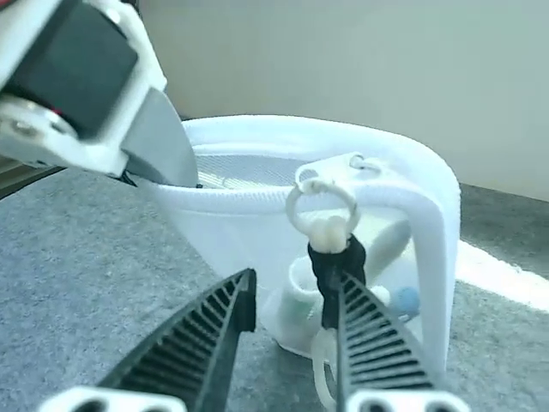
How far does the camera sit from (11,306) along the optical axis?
0.368 meters

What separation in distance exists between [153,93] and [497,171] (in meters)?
0.432

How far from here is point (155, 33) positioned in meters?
0.664

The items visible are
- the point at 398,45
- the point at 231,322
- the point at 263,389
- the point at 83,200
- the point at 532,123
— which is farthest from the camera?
the point at 83,200

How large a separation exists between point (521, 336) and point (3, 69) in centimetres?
33.0

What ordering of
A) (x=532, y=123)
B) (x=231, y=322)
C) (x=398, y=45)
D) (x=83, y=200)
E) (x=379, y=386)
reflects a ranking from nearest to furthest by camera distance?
(x=379, y=386) → (x=231, y=322) → (x=532, y=123) → (x=398, y=45) → (x=83, y=200)

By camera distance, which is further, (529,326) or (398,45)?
(398,45)

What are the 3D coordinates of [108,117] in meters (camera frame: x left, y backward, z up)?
(0.048, -0.105, 0.024)

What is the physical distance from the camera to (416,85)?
0.445 meters

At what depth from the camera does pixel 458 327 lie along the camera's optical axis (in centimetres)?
29.3

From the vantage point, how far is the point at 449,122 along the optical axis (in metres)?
0.446

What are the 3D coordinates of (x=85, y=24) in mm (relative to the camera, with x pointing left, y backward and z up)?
(48, -93, 44)

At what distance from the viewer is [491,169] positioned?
17.53 inches

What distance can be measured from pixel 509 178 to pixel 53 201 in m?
0.567

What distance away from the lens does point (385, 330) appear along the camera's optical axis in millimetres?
92

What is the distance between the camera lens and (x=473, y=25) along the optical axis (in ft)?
1.238

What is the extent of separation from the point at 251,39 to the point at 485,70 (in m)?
0.311

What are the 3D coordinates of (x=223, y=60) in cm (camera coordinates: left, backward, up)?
(9.5, -60.6, 22.8)

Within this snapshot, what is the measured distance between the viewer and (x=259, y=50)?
552 mm

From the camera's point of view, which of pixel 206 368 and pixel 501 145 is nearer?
pixel 206 368

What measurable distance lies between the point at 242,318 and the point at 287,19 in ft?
1.534

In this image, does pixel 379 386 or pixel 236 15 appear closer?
pixel 379 386

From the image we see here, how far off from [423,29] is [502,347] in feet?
1.031
